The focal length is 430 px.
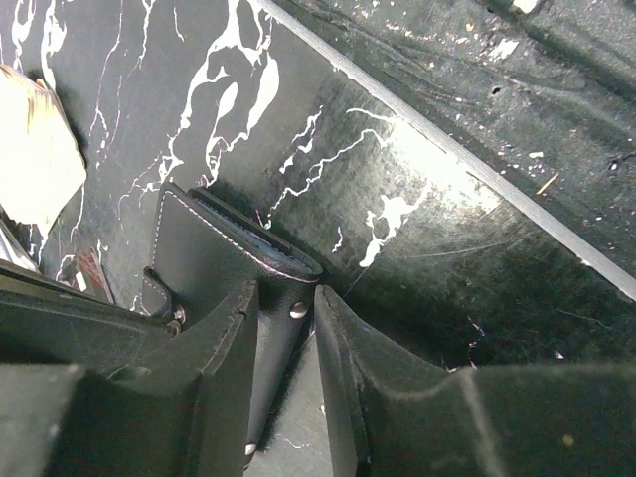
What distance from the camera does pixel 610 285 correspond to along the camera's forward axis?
103mm

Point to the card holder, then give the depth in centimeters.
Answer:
(207,248), 16.4 centimeters

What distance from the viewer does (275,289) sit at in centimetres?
14.7

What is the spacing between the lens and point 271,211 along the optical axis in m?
0.16

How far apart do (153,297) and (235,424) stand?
118mm

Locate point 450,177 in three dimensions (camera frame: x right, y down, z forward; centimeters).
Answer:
(3.6, -1.7, 12.0)

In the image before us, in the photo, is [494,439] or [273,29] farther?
[273,29]

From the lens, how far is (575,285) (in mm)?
107

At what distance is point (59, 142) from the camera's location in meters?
0.24

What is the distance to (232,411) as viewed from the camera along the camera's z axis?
8.7cm

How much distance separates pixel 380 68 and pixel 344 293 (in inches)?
2.95

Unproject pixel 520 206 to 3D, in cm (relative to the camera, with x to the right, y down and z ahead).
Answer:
(5.2, -0.8, 11.3)

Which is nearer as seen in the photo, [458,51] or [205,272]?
[458,51]

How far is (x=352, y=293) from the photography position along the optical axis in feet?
0.48

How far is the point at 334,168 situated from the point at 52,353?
11.4 cm

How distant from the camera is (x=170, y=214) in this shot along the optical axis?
17.5cm

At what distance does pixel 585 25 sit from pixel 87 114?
0.727 feet

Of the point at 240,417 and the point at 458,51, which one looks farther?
the point at 458,51
